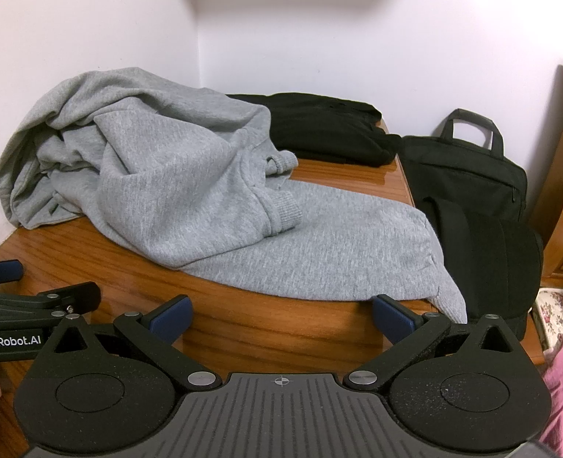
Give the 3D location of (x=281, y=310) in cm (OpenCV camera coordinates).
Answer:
(0.0, 4.2, 14.1)

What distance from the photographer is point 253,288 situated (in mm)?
150

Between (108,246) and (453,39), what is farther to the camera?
(453,39)

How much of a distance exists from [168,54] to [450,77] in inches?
23.78

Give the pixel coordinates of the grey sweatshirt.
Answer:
(204, 208)

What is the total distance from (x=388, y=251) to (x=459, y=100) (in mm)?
544

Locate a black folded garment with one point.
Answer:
[325,127]

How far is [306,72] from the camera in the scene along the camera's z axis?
516 mm

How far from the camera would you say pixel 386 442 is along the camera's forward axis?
36mm

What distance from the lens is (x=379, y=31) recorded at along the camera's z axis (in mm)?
429

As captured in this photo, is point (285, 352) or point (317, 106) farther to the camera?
point (317, 106)

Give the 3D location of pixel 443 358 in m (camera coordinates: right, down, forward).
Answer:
(0.043, 0.034, 0.058)

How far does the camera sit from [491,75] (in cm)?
41.0

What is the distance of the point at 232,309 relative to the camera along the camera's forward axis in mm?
141

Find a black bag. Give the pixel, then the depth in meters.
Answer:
(468,179), 0.514 meters

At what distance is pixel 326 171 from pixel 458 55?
18.79 inches

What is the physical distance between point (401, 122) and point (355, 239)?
1.609 feet

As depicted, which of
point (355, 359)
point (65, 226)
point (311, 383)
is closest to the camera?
point (311, 383)

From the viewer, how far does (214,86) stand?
1.854 ft

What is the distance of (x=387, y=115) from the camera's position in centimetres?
53.6
